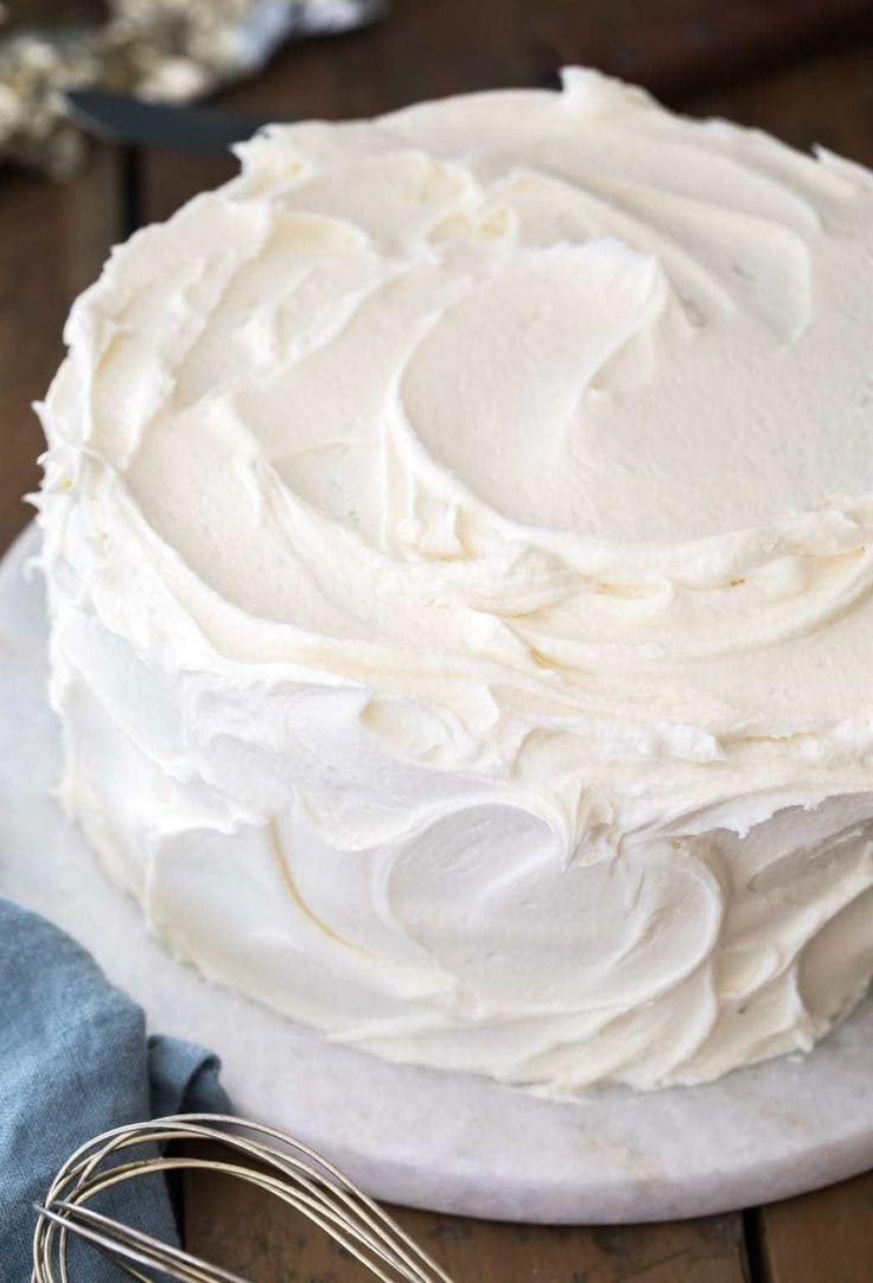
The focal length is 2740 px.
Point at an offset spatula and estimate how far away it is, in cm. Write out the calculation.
Pixel: (159, 122)
Edges: (67, 109), (275, 117)
Size in pixels = sqrt((275 - 67)^2 + (117 - 109)^2) = 208 px
Actual size: about 6.5 cm
Depth = focal length * actual size / size in pixels = 2740 * 6.5 / 208 = 85.6 cm
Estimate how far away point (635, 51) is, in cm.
92.7
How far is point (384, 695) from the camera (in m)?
0.646
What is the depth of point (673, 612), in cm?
66.5
